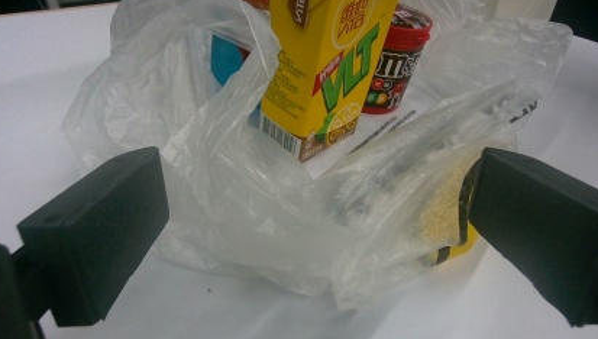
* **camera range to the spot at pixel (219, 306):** 143 millimeters.
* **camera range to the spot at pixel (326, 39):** 155 millimeters.
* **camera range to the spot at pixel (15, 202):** 163 millimeters.
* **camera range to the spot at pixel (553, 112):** 327 millimeters.
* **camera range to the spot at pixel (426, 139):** 174 millimeters.
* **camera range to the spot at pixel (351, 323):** 145 millimeters.
